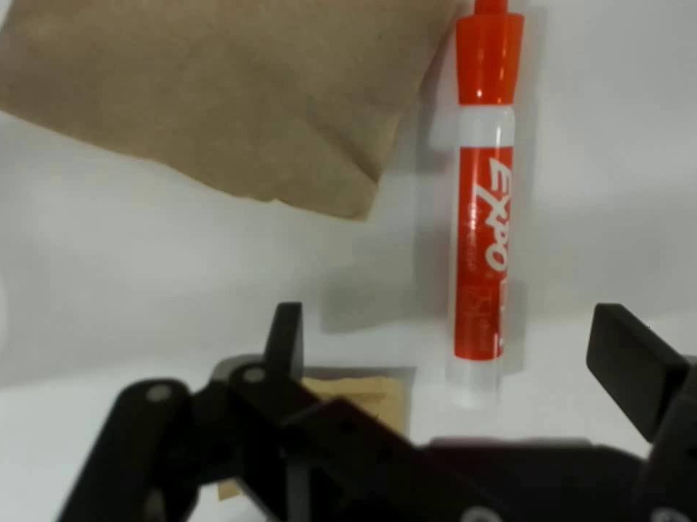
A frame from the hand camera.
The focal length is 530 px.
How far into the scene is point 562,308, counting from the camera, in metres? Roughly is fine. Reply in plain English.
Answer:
Point 562,308 appears at a camera distance of 0.18 m.
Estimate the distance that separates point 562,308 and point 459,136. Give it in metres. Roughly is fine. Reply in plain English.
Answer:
The straight-line distance between point 562,308 and point 459,136 is 0.07 m.
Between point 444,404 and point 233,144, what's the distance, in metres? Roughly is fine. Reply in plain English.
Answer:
Between point 444,404 and point 233,144, the distance is 0.11 m.
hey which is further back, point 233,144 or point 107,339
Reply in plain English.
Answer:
Checking point 233,144 against point 107,339, the farther from the camera turns out to be point 107,339.
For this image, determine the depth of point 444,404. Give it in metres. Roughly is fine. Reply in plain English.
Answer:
In this image, the depth of point 444,404 is roughly 0.18 m.
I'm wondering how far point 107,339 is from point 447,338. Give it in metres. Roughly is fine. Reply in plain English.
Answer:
The direct distance between point 447,338 and point 107,339 works out to 0.11 m.
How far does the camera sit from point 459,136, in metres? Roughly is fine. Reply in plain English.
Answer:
Point 459,136 has a depth from the camera of 0.15 m.
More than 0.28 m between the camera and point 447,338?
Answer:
nope
